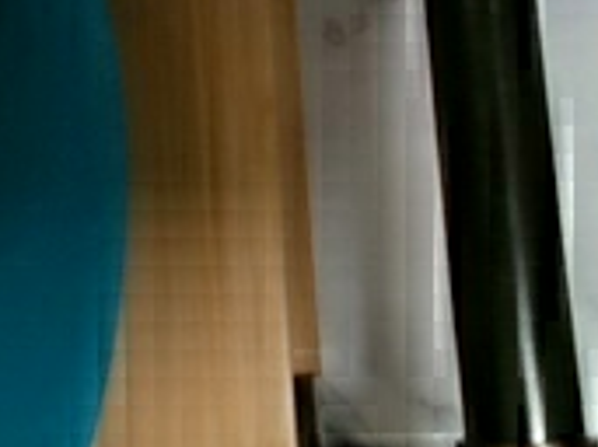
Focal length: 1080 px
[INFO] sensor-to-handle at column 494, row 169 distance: 21 centimetres
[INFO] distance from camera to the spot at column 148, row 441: 17 centimetres
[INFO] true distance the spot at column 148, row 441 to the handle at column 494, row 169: 9 centimetres
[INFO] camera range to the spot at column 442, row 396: 30 centimetres
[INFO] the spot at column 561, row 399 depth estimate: 20 centimetres
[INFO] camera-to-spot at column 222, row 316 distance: 17 centimetres
